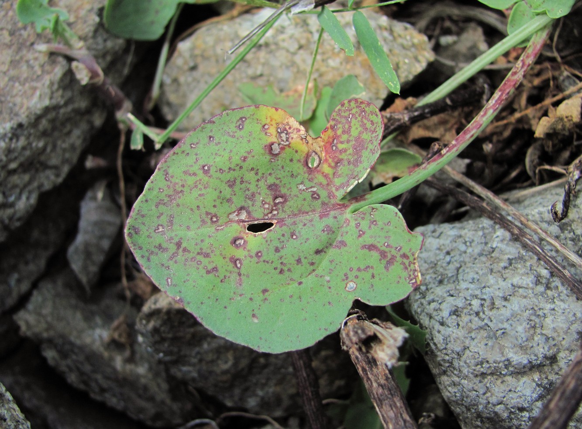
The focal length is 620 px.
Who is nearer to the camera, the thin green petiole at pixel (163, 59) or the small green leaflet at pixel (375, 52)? the small green leaflet
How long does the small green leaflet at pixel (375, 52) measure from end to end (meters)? ~0.013 meters
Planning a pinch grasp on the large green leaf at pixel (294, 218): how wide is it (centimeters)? ~3.9 centimeters
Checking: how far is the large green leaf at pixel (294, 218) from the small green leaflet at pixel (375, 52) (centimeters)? ~2.6 centimeters
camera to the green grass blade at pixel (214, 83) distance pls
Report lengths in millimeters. ~97 millimeters
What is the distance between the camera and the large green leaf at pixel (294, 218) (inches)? ~3.4 inches
